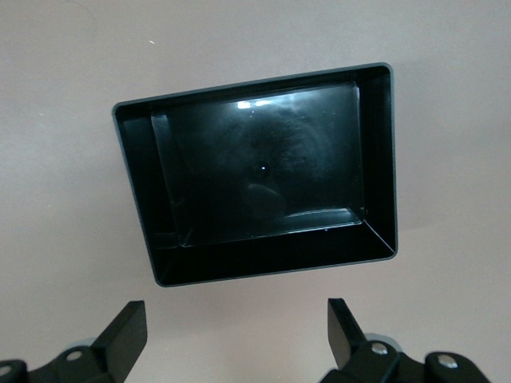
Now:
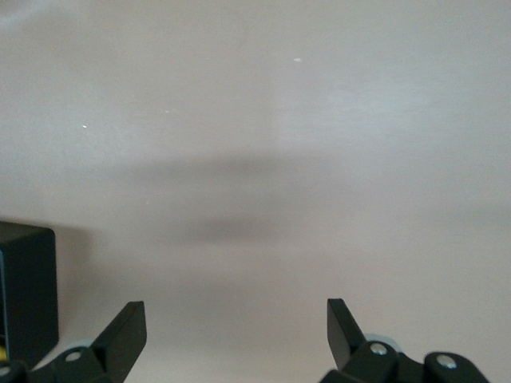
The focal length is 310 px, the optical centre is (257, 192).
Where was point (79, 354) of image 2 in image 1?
on the gripper
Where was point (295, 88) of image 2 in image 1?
[157, 70]
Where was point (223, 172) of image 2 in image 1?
[112, 162]
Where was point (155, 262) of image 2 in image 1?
[73, 259]
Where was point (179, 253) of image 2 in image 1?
[93, 246]
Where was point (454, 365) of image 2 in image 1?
on the gripper
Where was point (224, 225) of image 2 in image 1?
[127, 211]
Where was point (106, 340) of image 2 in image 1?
on the gripper
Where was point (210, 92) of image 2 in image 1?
[79, 88]
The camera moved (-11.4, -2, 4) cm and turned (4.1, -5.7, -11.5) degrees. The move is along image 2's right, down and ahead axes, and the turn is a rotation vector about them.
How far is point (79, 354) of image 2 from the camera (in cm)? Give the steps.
Same point in image 1: it moves with the camera, so can't triangulate
Depth ≈ 10.4 cm
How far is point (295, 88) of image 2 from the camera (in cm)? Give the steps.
Same point in image 1: (157, 70)
Lens distortion: small
Without the rotation = (157, 70) rotated by (-4.1, 5.7, 11.5) degrees = (215, 84)
Shift in x = 215 − 295 = -80 px
Pixels from centre = 215 − 257 = -42 px
Depth = (focal length × move right − pixels from centre × move ahead) / shift = (310 × (-11.4) − (-42) × 4) / (-80) = (-3534 − (-168)) / (-80) = -3366 / (-80) = 42.1 cm
